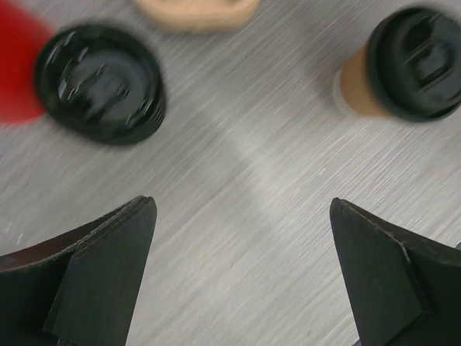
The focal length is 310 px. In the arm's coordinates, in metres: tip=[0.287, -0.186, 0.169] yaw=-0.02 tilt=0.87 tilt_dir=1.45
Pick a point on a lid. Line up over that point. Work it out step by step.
Lid: at (98, 79)
Going straight down, the gripper lands at: (223, 182)
Error right in the image ≈ -0.099 m
Error up in the image ≈ 0.084 m
Image right, in the arm's axes = (cos(yaw), sin(yaw)) = (cos(-0.02), sin(-0.02)) = (1.000, -0.020)
Image up, in the arm's axes = (-sin(yaw), cos(yaw)) = (0.020, 1.000)
Move = error right × image right + error up × image up = -0.099 × (1.000, -0.020) + 0.084 × (0.020, 1.000) = (-0.097, 0.086) m
Goal = tip + move = (0.287, -0.186) + (-0.097, 0.086) = (0.190, -0.100) m
Length of the move = √((-0.097)² + 0.086²) = 0.130 m
Lined up before moving (within 0.02 m)? 0.130 ≥ 0.02, so no
